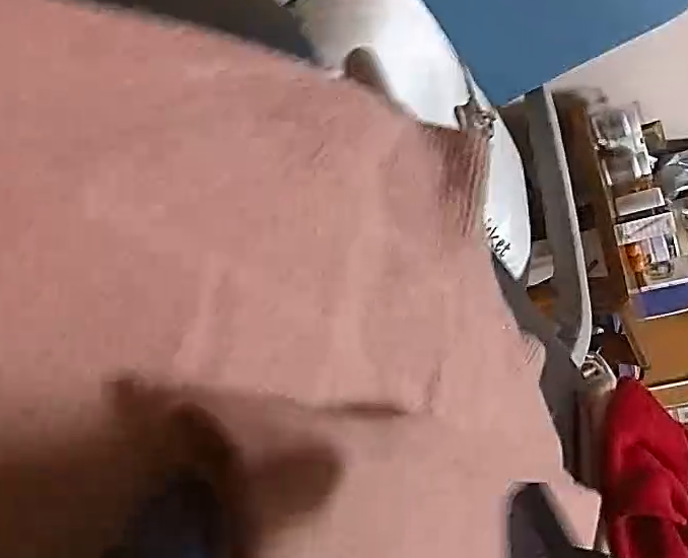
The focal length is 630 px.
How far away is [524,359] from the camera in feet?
1.041

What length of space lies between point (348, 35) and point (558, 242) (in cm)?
46.3

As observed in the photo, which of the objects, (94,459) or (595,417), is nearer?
(94,459)

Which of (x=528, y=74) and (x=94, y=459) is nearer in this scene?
(x=94, y=459)

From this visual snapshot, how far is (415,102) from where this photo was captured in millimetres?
591

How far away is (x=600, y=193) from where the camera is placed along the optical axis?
125.3 cm

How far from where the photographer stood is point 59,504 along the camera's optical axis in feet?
0.316

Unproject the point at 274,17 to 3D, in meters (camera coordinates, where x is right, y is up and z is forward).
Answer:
(-0.026, 0.096, 0.214)

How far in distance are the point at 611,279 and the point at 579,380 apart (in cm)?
68.0

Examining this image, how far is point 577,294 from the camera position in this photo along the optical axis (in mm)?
824

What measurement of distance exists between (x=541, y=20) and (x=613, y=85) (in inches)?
22.95

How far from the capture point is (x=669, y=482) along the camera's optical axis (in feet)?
1.617

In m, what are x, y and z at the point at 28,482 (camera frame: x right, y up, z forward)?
(-0.054, -0.033, 0.093)

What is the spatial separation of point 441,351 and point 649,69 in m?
1.326

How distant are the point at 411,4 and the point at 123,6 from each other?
552mm

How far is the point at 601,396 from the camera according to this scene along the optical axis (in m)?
0.558

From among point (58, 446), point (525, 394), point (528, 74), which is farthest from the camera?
point (528, 74)

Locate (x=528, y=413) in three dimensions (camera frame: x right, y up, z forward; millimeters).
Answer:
(95, -69, 308)

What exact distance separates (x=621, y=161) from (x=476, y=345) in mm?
1233

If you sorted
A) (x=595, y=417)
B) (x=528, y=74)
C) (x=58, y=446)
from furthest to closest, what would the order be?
(x=528, y=74) → (x=595, y=417) → (x=58, y=446)

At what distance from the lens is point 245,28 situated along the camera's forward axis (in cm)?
19.4

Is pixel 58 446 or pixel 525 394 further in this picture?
pixel 525 394

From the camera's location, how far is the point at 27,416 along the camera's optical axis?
0.314 ft
